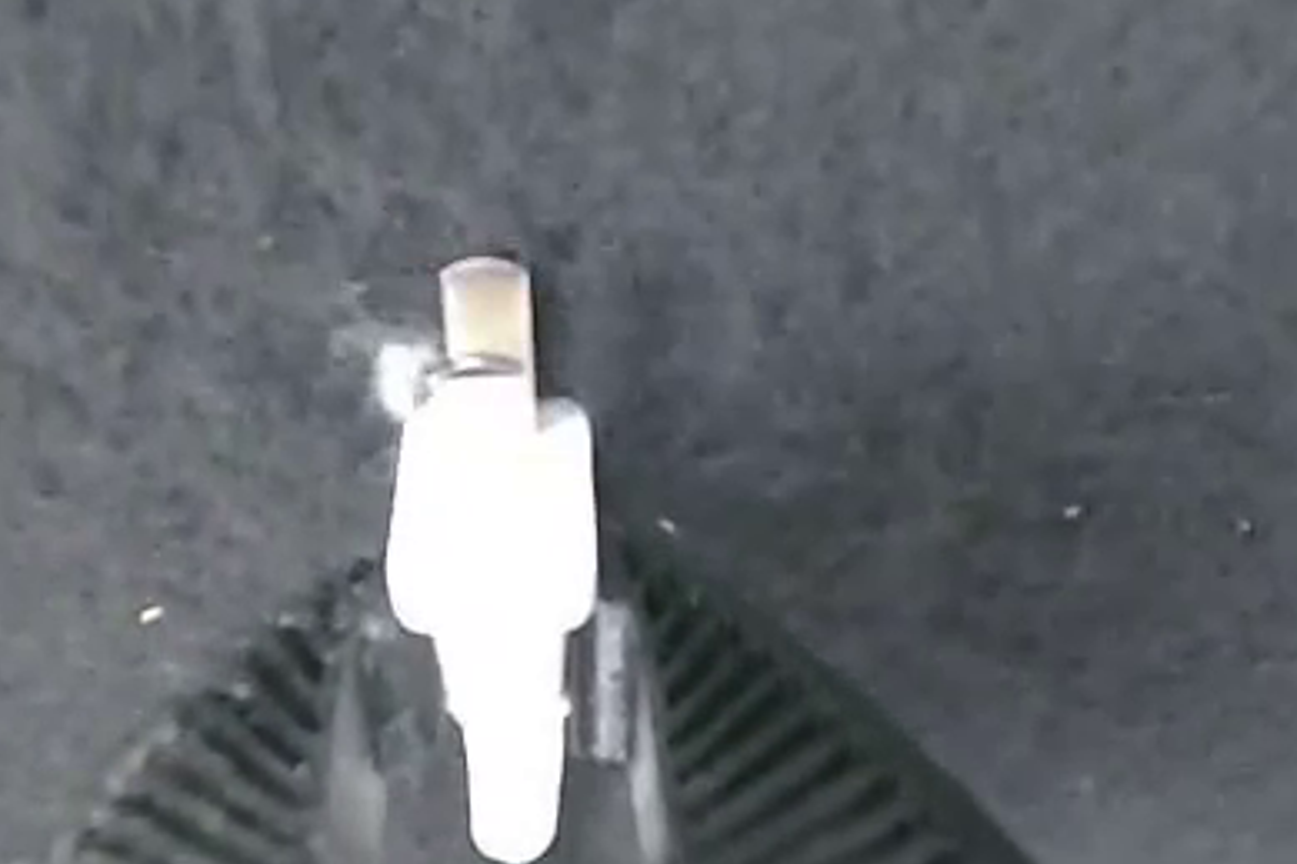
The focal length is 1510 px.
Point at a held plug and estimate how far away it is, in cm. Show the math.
Position in the image: (491, 495)
Endpoints: (387, 567), (593, 557)
Size in pixels = √((593 - 387)² + (567 - 557)²) = 206 px
Physical size ≈ 1.5 cm
Distance from the camera = focal length · physical size / size in pixels = 1510 · 1.5 / 206 = 11.0 cm
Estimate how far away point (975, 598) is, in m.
0.121
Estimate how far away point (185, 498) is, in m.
0.122
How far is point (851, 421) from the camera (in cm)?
11.4
